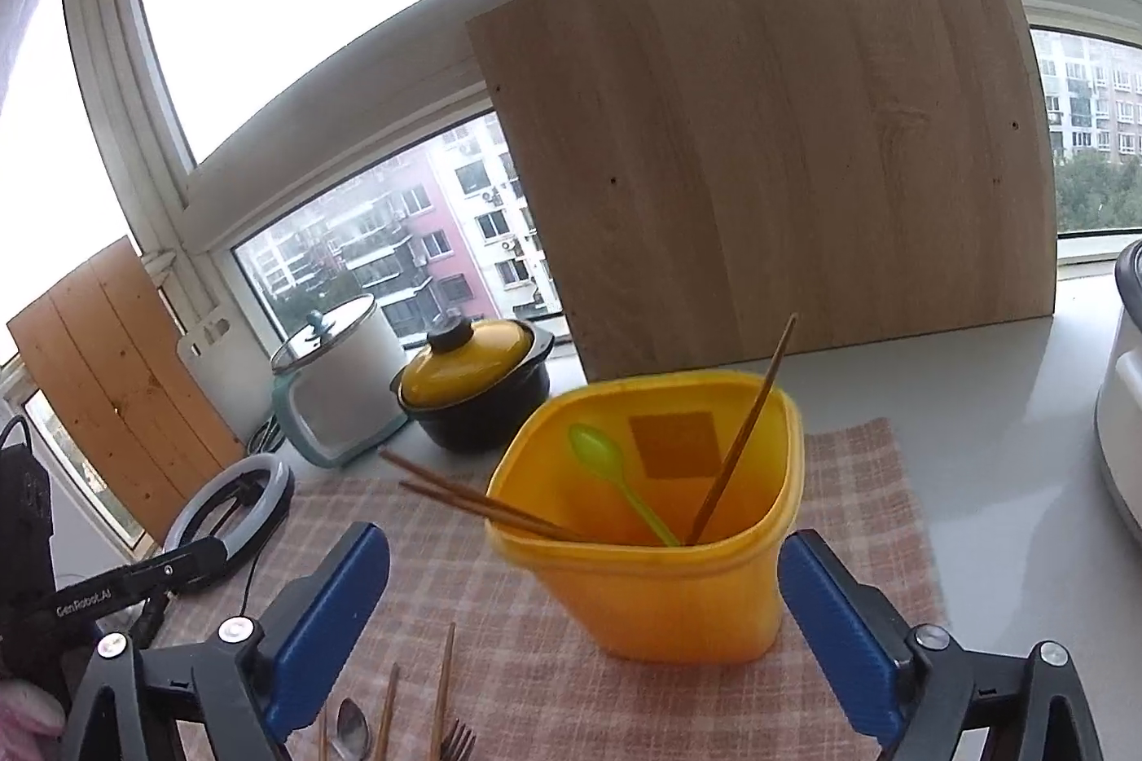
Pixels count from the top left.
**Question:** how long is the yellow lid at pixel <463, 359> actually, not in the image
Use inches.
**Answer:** Estimated 5.6 in.

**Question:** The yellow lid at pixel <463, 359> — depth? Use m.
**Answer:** The depth is 0.489 m.

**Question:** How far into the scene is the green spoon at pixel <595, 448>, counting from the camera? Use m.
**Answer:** 0.288 m.

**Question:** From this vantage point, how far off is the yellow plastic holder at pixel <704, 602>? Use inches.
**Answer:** It's roughly 7.7 in from the lens.

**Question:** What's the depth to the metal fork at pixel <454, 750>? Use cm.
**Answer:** Roughly 25.1 cm from the viewpoint.

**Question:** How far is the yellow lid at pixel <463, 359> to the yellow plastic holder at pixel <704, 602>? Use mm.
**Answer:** I'd say 358 mm.

